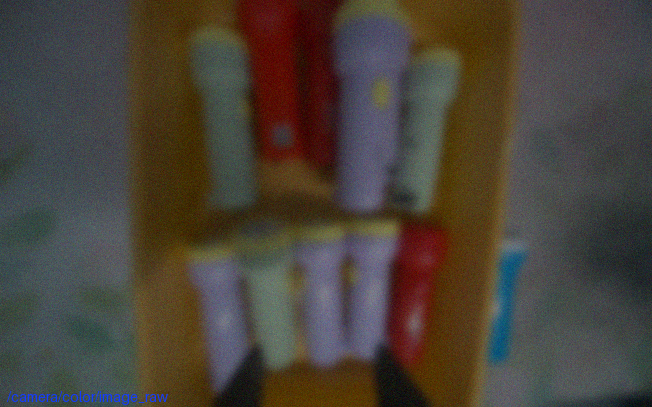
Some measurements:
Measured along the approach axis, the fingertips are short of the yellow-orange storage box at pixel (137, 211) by 0.06 m.
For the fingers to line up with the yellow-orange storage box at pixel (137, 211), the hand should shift 0.11 m to the left.
